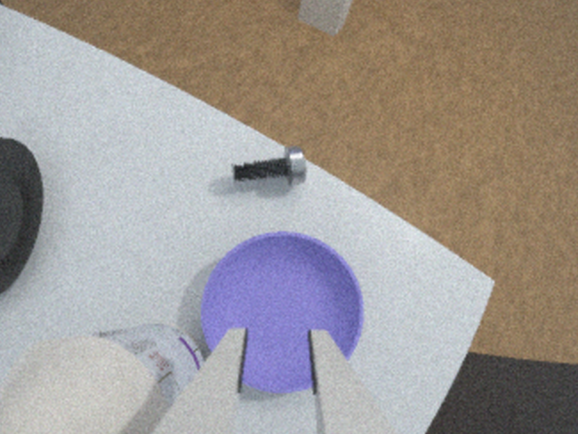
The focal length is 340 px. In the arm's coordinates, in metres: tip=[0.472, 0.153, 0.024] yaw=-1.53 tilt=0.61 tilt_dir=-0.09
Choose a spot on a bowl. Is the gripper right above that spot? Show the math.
Bowl: pixel (281, 305)
Spot straight below the gripper: (263, 318)
Error right in the picture ≈ 0.012 m
Error up in the picture ≈ 0.010 m
Picture right, in the arm's axes = (cos(yaw), sin(yaw)) = (cos(-1.53), sin(-1.53)) = (0.041, -0.999)
Picture up, in the arm's axes = (-sin(yaw), cos(yaw)) = (0.999, 0.041)
Move = error right × picture right + error up × picture up = 0.012 × (0.041, -0.999) + 0.010 × (0.999, 0.041) = (0.010, -0.012) m
Goal = tip + move = (0.472, 0.153) + (0.010, -0.012) = (0.482, 0.141) m
Length of the move = √(0.010² + (-0.012)²) = 0.016 m
Lined up (within 0.02 m)? 0.016 < 0.02, so yes
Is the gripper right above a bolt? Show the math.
Bolt: pixel (274, 168)
Spot straight below the gripper: (263, 318)
Error right in the picture ≈ 0.005 m
Error up in the picture ≈ 0.111 m
Picture right, in the arm's axes = (cos(yaw), sin(yaw)) = (cos(-1.53), sin(-1.53)) = (0.041, -0.999)
Picture up, in the arm's axes = (-sin(yaw), cos(yaw)) = (0.999, 0.041)
Move = error right × picture right + error up × picture up = 0.005 × (0.041, -0.999) + 0.111 × (0.999, 0.041) = (0.111, 0.000) m
Goal = tip + move = (0.472, 0.153) + (0.111, 0.000) = (0.583, 0.153) m
Length of the move = √(0.111² + 0.000²) = 0.111 m
Lined up (within 0.02 m)? 0.111 ≥ 0.02, so no
